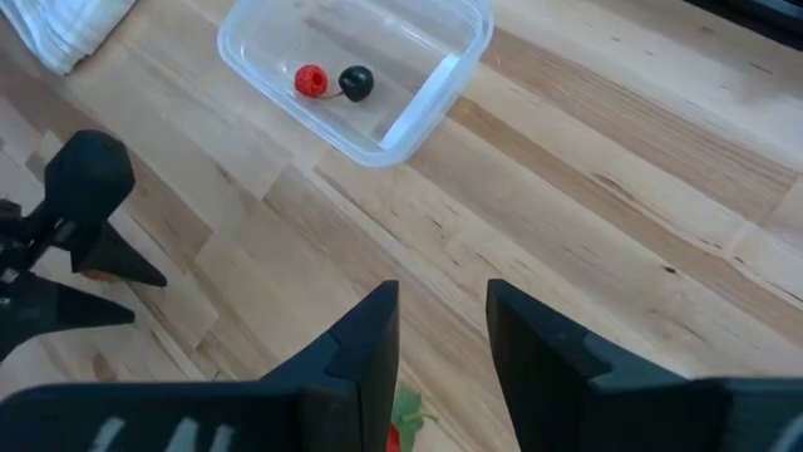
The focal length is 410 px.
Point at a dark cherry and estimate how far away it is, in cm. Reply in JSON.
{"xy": [355, 80], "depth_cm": 28.7}
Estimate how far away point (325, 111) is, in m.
0.318
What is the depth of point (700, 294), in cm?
22.6
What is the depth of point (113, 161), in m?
0.240
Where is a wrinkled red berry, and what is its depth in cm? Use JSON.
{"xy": [310, 75], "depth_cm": 30.0}
